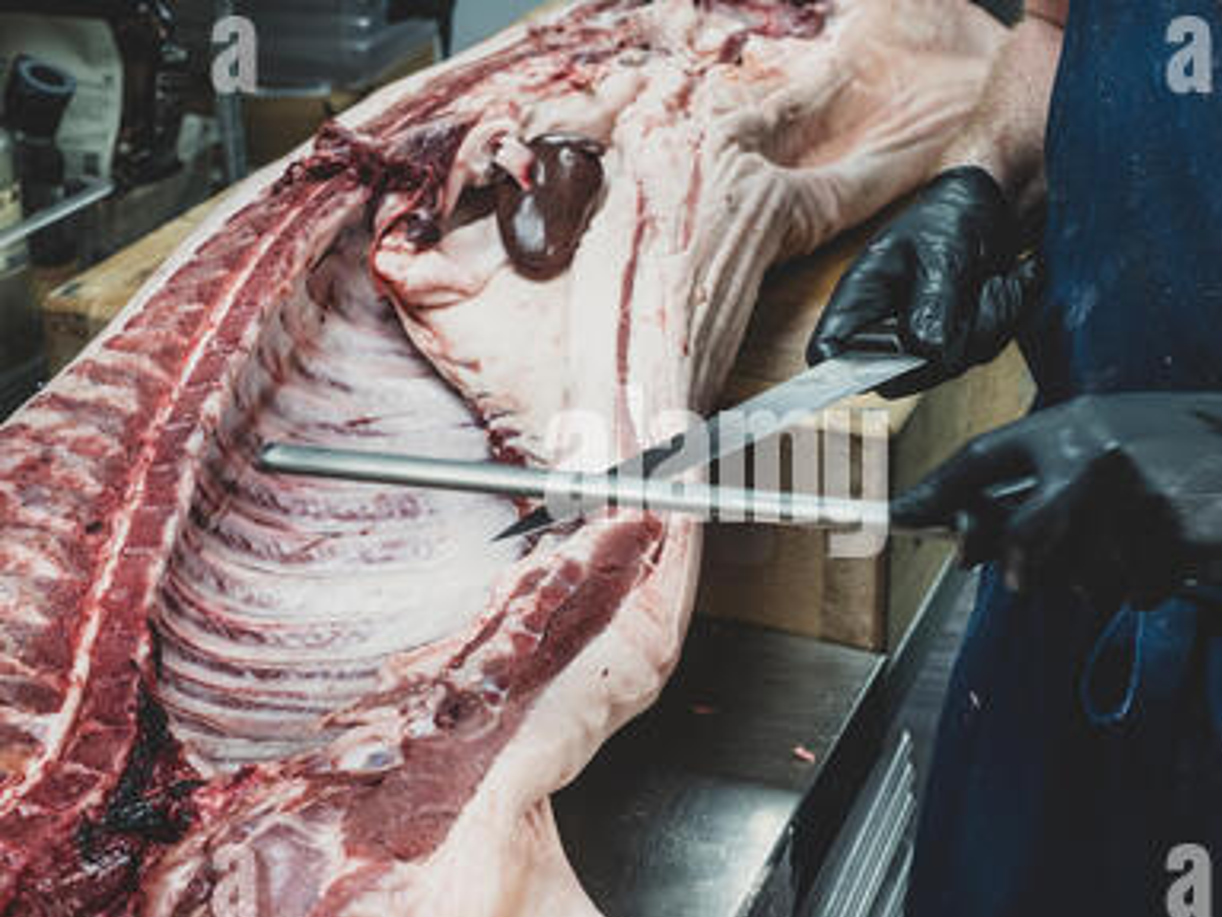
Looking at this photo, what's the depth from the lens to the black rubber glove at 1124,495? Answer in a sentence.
The depth of the black rubber glove at 1124,495 is 101.9 centimeters.
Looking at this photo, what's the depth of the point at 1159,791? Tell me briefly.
The depth of the point at 1159,791 is 127.7 centimeters.
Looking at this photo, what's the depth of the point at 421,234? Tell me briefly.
The depth of the point at 421,234 is 137.4 centimeters.
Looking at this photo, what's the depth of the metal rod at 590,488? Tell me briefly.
The depth of the metal rod at 590,488 is 103.0 centimeters.
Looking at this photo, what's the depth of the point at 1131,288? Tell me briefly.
The depth of the point at 1131,288 is 123.4 centimeters.
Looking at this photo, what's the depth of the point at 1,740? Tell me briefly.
The depth of the point at 1,740 is 109.3 centimeters.
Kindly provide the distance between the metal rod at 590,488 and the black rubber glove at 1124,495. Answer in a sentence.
From the metal rod at 590,488 to the black rubber glove at 1124,495 it is 23.0 centimeters.
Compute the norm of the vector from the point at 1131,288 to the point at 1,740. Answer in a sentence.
The Euclidean distance from the point at 1131,288 to the point at 1,740 measures 60.5 centimeters.
